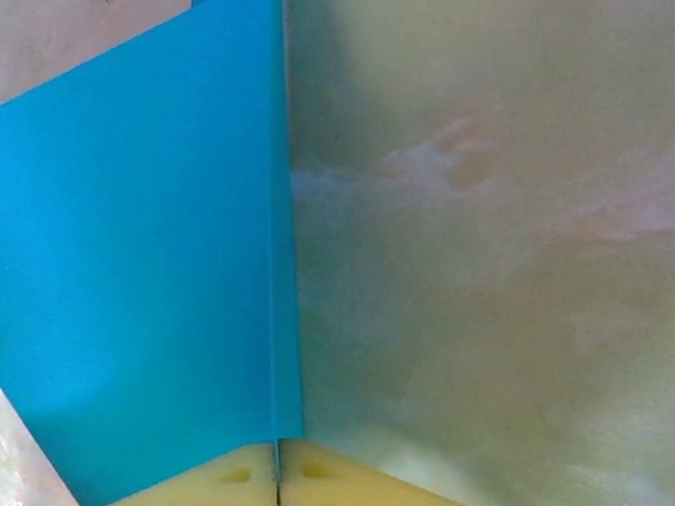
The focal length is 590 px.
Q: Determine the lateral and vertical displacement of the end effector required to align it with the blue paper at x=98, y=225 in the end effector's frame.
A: 33 millimetres to the left, then 29 millimetres up.
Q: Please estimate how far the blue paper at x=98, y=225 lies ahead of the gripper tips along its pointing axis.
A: 31 millimetres.
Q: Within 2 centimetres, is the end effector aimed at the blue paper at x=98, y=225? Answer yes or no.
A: No.
